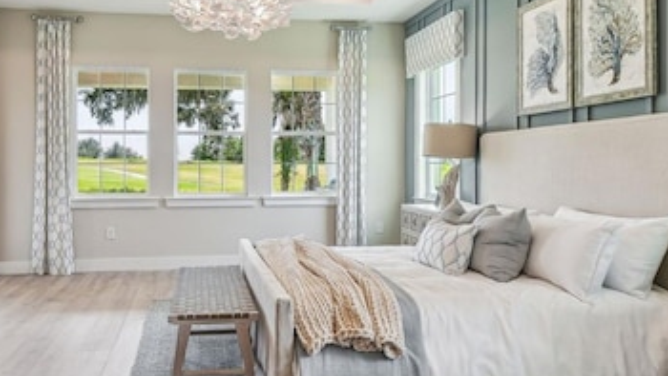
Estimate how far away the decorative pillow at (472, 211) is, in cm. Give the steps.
Opposite edges: (439, 211), (499, 211)
Physical size ≈ 37.7 cm
Size in the image = 499 - 439 = 60 px
Focal length ≈ 550 px
Distance from the camera = focal length · physical size / size in the image = 550 · 37.7 / 60 = 345.6 cm
